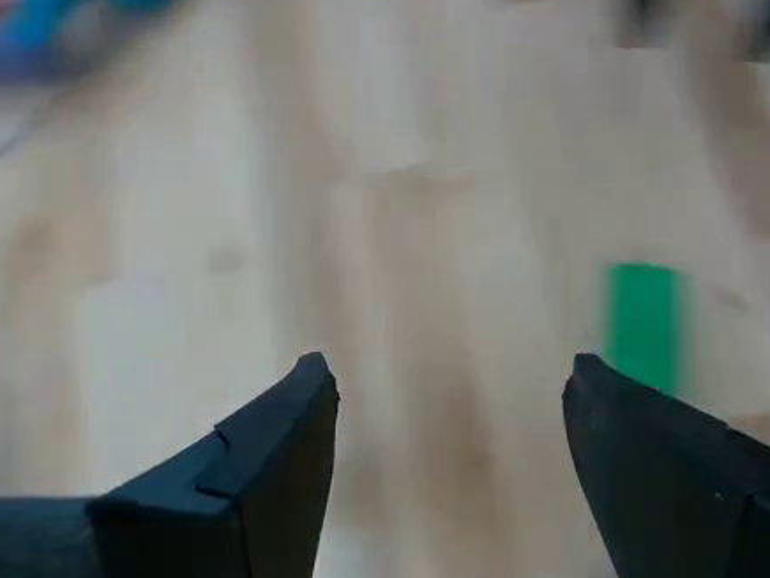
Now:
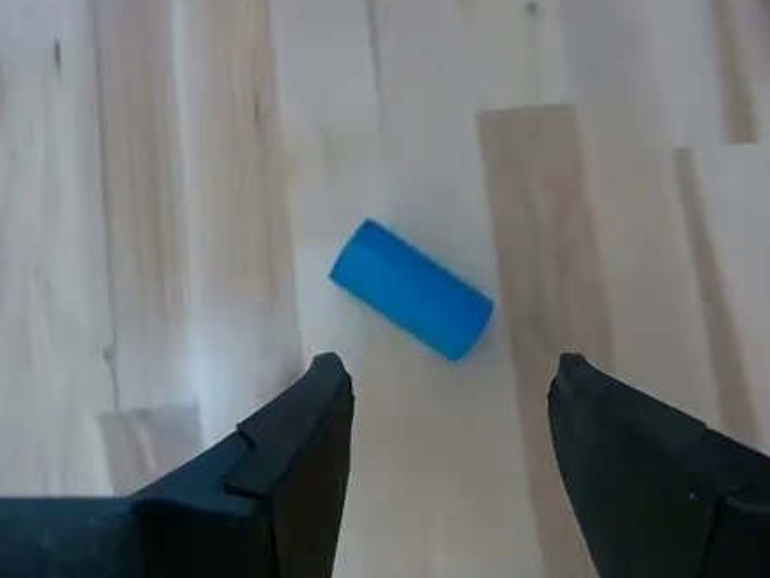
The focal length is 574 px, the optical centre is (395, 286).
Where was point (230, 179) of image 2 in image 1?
[461, 538]
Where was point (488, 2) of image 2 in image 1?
[695, 302]
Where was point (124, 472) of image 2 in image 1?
out of view
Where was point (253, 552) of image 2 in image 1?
on the gripper
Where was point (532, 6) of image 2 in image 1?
[741, 299]
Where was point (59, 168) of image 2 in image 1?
hidden
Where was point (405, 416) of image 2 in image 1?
out of view
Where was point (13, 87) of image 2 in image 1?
hidden
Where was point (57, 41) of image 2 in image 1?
hidden
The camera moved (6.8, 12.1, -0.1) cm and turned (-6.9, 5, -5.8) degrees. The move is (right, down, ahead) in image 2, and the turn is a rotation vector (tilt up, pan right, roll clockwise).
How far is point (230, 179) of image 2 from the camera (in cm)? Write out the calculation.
Match in image 1: (461, 538)
Lens distortion: small
Without the rotation = (461, 538) rotated by (6.9, -5, 5.8) degrees = (388, 461)
Parallax in y = 461 - 179 = 282 px
Pixels from centre = 461 - 286 = 175 px
Depth = (focal length × move down - pixels from centre × move ahead) / parallax = (574 × 12.1 - 175 × (-0.1)) / 282 = (6945.4 - (-17.5)) / 282 = 6962.9 / 282 = 24.7 cm
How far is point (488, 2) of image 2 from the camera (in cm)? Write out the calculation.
Match in image 1: (695, 302)
Lens distortion: small
Without the rotation = (695, 302) rotated by (6.9, -5, 5.8) degrees = (635, 260)
Parallax in y = 260 - 2 = 258 px
Pixels from centre = 260 - 286 = -26 px
Depth = (focal length × move down - pixels from centre × move ahead) / parallax = (574 × 12.1 - (-26) × (-0.1)) / 258 = (6945.4 - 2.6) / 258 = 6942.8 / 258 = 26.9 cm
